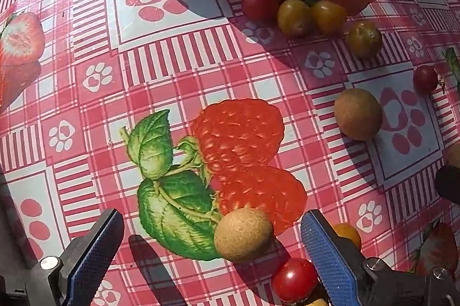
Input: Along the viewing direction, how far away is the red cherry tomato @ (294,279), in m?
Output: 0.099 meters
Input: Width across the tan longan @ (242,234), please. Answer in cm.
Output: 2.7 centimeters
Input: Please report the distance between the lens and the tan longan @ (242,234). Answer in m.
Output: 0.100 meters
